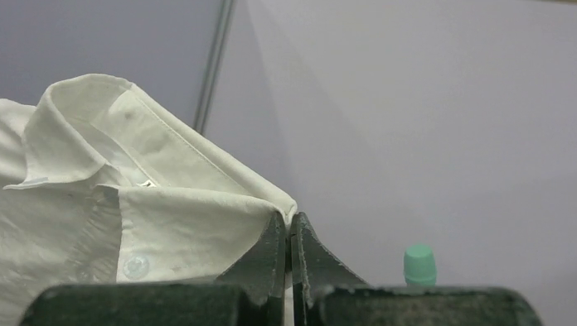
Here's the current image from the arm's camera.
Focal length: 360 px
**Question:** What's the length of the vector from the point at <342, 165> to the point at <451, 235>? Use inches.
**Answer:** 10.8in.

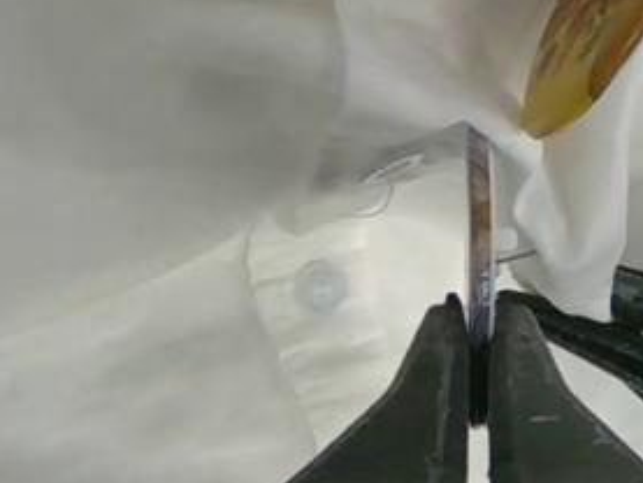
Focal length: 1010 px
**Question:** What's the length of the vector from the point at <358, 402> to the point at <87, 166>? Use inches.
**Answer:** 3.2in.

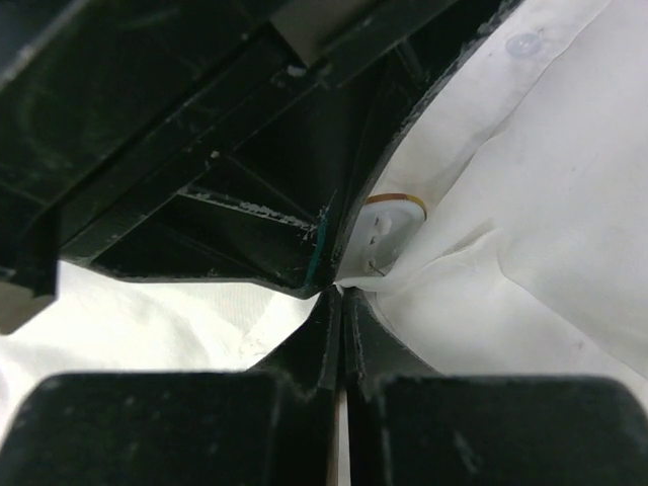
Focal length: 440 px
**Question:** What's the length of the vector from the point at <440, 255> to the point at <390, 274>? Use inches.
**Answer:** 0.8in.

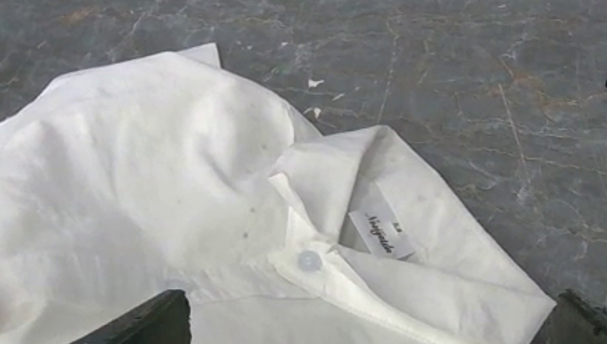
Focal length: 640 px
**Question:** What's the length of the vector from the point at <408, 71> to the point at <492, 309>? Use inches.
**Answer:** 7.1in.

